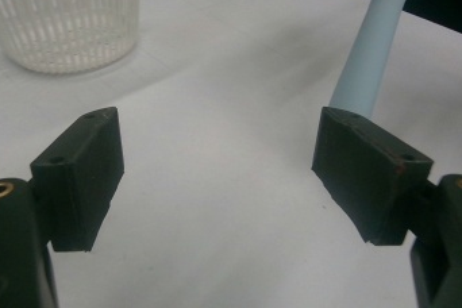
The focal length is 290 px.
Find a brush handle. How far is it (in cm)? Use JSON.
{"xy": [358, 87], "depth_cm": 19.5}
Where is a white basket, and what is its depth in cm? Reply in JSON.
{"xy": [64, 26], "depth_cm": 22.4}
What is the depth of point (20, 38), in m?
0.23
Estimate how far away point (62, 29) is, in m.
0.23
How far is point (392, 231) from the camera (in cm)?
8.2
